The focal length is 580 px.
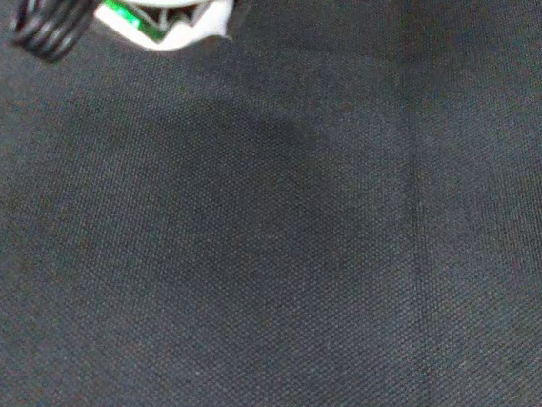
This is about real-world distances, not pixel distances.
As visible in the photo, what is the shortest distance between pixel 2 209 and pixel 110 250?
24 mm

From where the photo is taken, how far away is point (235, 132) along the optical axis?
5.20 inches

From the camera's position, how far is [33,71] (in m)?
0.138

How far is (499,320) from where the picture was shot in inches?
4.44

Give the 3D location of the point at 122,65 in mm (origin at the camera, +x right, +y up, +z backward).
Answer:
(-35, 33, -140)

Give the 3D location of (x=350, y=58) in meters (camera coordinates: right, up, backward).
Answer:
(0.020, 0.036, -0.145)

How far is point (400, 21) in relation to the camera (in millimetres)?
152

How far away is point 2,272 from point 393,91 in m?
0.094

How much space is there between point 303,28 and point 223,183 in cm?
5.0

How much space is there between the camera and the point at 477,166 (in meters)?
0.130

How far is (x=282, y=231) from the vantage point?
0.120m

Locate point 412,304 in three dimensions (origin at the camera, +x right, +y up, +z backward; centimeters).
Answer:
(2.8, -2.0, -11.4)

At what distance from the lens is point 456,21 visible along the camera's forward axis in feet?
0.501

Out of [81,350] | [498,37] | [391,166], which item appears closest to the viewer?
[81,350]

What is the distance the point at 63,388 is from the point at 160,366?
0.66 inches

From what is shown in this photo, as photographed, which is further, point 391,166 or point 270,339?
point 391,166

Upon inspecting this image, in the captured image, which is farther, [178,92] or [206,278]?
[178,92]

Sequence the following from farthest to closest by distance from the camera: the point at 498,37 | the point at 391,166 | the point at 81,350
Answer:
the point at 498,37 > the point at 391,166 > the point at 81,350

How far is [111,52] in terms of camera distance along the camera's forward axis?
0.142 metres

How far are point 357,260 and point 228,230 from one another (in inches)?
1.07

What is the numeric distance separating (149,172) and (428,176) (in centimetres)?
6.1

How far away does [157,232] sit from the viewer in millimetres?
119

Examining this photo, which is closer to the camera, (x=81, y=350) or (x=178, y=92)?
(x=81, y=350)
